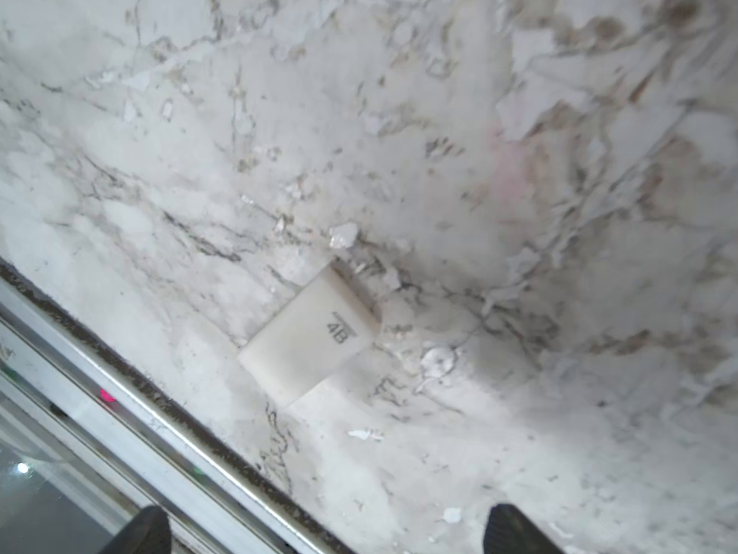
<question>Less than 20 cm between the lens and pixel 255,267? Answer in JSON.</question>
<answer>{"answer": true}</answer>
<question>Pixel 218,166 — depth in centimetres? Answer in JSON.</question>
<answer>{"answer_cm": 12.0}</answer>
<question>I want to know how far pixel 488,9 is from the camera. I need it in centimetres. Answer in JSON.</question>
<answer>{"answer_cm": 9.8}</answer>
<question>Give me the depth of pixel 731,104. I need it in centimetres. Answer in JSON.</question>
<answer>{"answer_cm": 9.6}</answer>
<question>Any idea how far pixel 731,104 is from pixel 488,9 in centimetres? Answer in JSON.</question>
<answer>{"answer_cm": 5.3}</answer>
